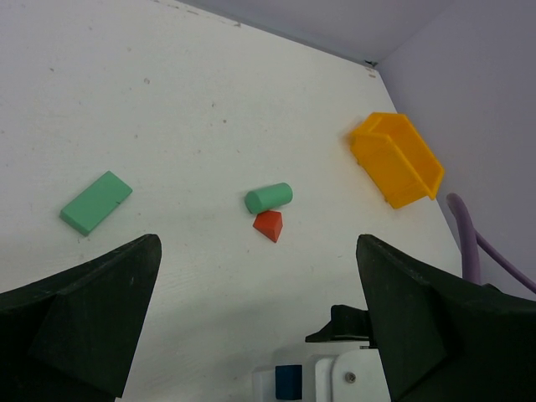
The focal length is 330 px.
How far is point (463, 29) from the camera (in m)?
0.752
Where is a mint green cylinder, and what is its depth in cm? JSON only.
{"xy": [269, 198], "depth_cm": 40.6}
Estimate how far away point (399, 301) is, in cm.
9.9
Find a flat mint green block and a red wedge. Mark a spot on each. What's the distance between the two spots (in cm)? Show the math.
Flat mint green block: pixel (97, 202), depth ≈ 29.4 cm
Red wedge: pixel (270, 225), depth ≈ 40.9 cm
Offset across the image ≈ 15.8 cm
Depth offset = 40.9 - 29.4 = 11.5 cm
Distance = sqrt(offset across the image^2 + depth offset^2) = sqrt(15.8^2 + 11.5^2) = 19.5 cm
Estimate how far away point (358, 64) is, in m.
0.889
